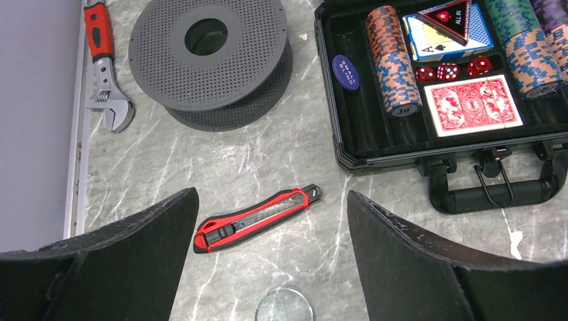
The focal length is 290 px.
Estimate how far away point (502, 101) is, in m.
0.322
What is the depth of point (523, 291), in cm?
4.4
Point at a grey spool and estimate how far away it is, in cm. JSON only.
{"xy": [207, 53], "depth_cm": 37.4}
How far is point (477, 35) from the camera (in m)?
0.345
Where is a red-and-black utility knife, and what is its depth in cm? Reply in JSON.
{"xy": [226, 230], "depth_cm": 33.0}
